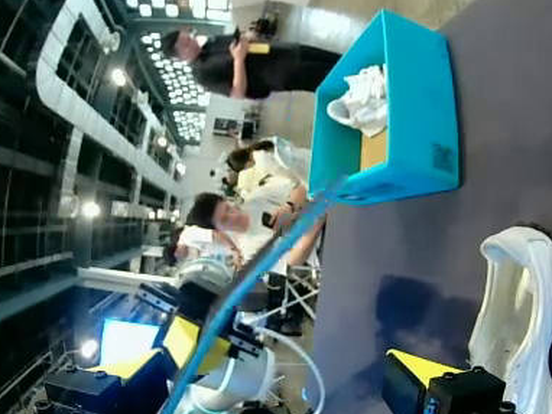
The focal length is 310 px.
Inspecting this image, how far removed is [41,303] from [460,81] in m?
6.723

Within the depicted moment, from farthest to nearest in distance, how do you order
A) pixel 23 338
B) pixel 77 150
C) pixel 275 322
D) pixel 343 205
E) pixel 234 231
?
pixel 77 150 → pixel 23 338 → pixel 275 322 → pixel 234 231 → pixel 343 205

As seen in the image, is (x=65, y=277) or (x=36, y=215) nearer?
(x=36, y=215)

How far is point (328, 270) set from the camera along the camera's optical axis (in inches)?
36.15

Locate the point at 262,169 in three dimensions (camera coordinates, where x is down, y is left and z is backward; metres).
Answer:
(-0.282, 0.102, -2.268)

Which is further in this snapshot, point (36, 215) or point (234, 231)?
point (36, 215)

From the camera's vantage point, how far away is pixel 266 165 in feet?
7.357

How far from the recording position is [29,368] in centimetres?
384.4

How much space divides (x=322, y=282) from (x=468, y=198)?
628 millimetres

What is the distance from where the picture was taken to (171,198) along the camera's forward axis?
795.1 centimetres

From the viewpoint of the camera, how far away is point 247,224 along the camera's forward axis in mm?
1683

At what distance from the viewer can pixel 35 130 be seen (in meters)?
4.030

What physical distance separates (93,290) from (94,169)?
2907 mm

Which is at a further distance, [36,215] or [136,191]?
[136,191]

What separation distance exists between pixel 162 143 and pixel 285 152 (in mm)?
6479

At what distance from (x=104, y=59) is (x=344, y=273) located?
7.223 m

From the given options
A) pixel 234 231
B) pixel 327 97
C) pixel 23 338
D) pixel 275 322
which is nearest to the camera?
pixel 327 97

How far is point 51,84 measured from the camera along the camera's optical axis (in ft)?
12.794

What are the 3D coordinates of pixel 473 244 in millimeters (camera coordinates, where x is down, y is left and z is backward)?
(46, -283, -369)

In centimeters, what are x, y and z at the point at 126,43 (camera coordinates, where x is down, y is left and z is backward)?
(-422.7, 368.7, -619.9)

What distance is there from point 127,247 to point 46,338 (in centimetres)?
335.4

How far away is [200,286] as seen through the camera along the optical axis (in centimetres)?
29.7

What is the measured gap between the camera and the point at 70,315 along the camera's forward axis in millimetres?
5501
